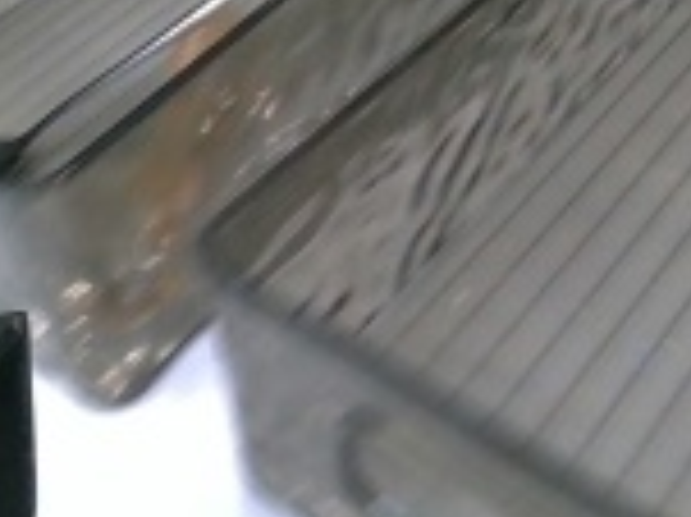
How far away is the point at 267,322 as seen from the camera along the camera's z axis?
160mm

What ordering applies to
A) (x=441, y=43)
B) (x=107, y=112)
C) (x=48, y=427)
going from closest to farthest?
1. (x=441, y=43)
2. (x=48, y=427)
3. (x=107, y=112)

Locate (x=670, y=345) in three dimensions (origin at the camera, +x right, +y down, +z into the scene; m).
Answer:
(0.079, 0.022, 0.248)

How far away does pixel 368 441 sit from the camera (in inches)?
6.57

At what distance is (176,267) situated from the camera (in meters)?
0.23

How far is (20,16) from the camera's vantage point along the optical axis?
344 millimetres

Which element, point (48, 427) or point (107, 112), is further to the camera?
point (107, 112)

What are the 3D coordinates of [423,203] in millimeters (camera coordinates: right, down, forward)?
(18, -13, 242)

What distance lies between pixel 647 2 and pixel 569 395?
0.457ft

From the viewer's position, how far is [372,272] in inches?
9.34

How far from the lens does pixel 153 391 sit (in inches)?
9.34

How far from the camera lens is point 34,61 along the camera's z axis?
32.6 centimetres

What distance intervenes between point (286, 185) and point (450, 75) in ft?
0.18

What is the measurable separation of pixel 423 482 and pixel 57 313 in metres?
0.09

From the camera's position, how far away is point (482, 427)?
0.14 m

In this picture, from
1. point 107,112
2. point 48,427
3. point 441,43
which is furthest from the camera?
point 107,112

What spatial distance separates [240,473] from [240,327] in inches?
2.40

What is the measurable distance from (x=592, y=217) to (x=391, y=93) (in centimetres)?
9.8

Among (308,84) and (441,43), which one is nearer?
(441,43)

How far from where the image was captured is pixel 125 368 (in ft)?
0.76

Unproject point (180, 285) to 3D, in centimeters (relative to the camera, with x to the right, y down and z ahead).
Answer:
(-3.9, 0.7, 23.4)
